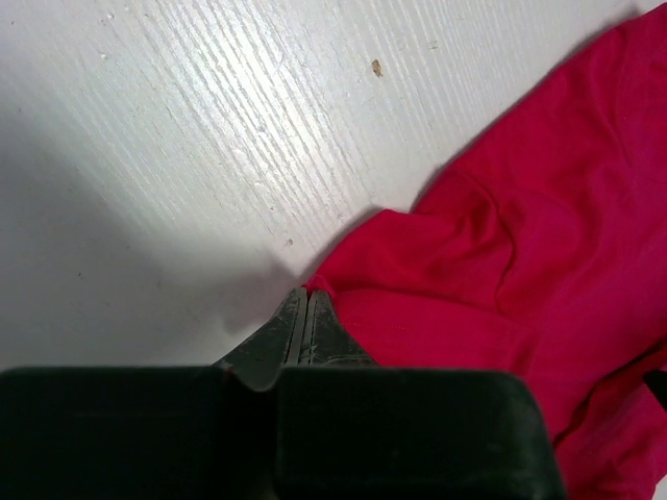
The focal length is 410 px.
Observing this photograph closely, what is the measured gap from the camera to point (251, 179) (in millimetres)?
160

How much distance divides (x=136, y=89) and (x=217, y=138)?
0.030 meters

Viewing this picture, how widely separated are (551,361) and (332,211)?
0.608 feet

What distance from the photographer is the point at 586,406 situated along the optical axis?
0.297m

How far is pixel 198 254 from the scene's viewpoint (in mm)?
160

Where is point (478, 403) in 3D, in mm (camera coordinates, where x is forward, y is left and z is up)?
(32, -12, -12)

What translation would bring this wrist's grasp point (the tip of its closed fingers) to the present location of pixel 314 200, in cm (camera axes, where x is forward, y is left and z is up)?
(2.4, -0.1, 3.9)

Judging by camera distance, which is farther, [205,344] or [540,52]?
[540,52]

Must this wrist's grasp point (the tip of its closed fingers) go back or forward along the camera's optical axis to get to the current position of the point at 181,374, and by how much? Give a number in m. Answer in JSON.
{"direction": "back", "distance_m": 0.115}

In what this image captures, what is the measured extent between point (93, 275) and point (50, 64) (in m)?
0.070

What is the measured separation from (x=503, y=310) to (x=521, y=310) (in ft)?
0.041

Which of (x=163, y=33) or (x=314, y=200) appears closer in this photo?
(x=163, y=33)

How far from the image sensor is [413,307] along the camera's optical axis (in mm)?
204

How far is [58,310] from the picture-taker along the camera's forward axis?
0.146 metres

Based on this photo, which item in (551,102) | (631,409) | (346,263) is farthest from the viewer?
(631,409)

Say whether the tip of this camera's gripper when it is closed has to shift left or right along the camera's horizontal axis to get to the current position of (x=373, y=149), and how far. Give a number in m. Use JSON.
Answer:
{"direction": "right", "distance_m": 0.026}

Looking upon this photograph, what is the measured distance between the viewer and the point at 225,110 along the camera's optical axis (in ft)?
0.487

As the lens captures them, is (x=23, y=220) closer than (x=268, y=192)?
Yes

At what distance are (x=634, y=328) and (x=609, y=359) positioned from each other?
0.096 ft

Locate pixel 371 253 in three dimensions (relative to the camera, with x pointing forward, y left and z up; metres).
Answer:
(0.189, -0.021, 0.000)

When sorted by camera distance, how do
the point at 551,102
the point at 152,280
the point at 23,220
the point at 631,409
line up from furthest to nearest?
1. the point at 631,409
2. the point at 551,102
3. the point at 152,280
4. the point at 23,220

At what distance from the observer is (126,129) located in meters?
0.137

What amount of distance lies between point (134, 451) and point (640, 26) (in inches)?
11.40

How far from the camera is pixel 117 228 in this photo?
0.477 feet

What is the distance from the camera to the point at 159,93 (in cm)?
13.8

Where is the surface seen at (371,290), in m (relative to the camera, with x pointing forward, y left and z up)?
(0.192, -0.022, -0.017)

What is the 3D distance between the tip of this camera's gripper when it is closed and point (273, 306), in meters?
0.037
